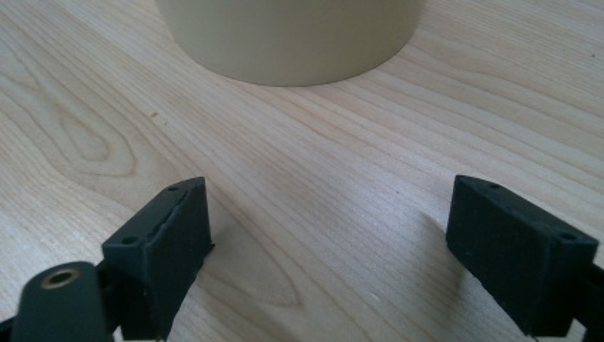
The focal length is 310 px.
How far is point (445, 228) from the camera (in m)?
0.104
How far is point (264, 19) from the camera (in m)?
0.108
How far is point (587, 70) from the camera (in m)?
0.140
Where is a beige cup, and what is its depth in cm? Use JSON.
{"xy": [269, 42], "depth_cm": 11.6}
